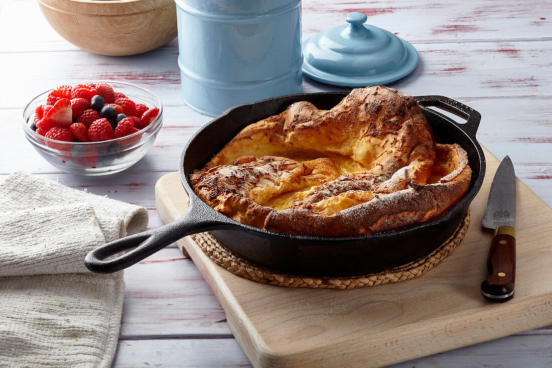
Query: How far away from the viewer does the cast iron skillet @ x=288, y=244 sit?
Result: ~0.685 m
Query: I want to know how far the kitchen knife @ x=502, y=234 is from the camera.
Result: ~0.752 m
Query: Say which is more distant from the camera: the woven straw trivet @ x=325, y=281 or the blue ceramic lid @ x=357, y=54.
Result: the blue ceramic lid
